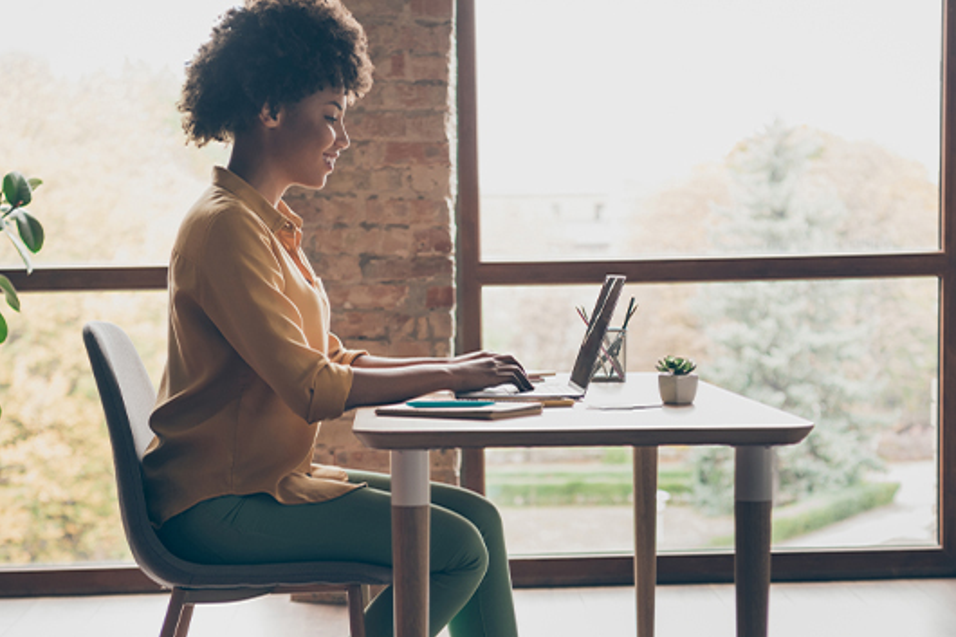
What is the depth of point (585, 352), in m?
1.863
